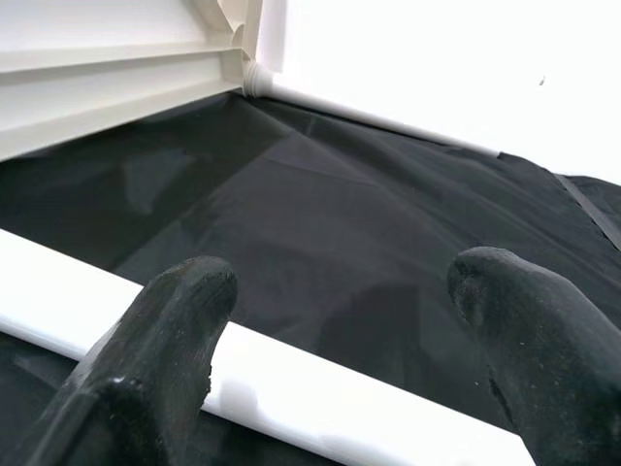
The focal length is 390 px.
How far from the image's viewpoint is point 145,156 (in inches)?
12.68

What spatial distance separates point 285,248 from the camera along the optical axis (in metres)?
0.24

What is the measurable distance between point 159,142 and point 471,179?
0.32 metres

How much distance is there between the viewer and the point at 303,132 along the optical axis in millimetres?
458

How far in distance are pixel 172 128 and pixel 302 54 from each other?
0.26m

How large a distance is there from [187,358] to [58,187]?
0.23 m

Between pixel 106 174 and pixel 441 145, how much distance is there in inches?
16.46

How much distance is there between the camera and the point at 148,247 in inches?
8.44

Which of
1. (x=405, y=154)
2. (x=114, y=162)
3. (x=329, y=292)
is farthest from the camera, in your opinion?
(x=405, y=154)

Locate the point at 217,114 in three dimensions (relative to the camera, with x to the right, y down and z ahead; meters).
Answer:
(-0.109, -0.135, 0.469)

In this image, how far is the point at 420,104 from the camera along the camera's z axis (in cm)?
53.9

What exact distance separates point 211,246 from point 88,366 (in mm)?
167

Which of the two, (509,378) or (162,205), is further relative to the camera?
(162,205)

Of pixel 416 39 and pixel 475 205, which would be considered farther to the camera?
pixel 416 39

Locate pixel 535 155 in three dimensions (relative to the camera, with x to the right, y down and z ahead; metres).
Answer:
(0.297, -0.094, 0.515)

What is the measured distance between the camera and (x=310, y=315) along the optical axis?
0.19 m

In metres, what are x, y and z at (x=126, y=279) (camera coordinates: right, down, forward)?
(-0.086, 0.024, 0.185)

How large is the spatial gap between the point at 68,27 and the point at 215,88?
0.23 meters

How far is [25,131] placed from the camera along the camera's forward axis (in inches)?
11.05

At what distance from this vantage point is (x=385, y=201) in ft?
1.08

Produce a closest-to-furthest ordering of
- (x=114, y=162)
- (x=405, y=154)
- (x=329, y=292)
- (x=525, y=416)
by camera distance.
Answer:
(x=525, y=416) < (x=329, y=292) < (x=114, y=162) < (x=405, y=154)

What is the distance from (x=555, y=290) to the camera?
2.74 inches

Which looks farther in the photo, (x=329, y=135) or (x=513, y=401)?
(x=329, y=135)
